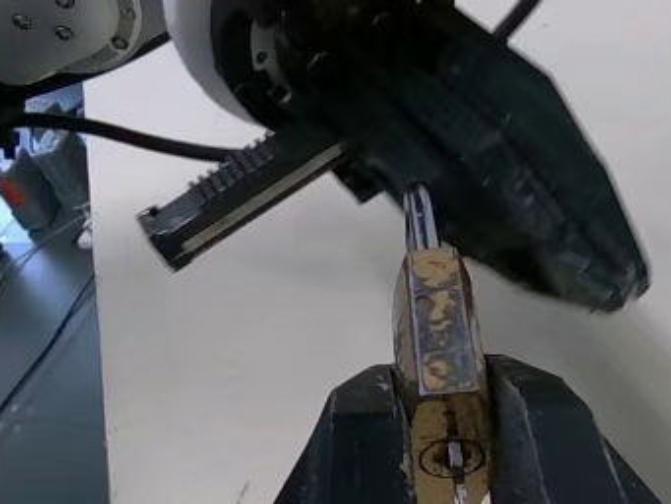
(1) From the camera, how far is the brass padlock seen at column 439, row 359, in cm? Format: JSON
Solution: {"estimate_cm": 9}
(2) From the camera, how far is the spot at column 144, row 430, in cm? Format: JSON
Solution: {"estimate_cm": 29}
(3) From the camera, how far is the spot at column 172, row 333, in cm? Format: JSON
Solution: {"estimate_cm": 32}
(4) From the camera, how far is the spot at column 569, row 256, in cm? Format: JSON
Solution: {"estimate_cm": 11}
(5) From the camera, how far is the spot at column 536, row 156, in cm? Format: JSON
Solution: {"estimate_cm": 12}
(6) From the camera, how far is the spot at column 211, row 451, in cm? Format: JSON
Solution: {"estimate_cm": 27}
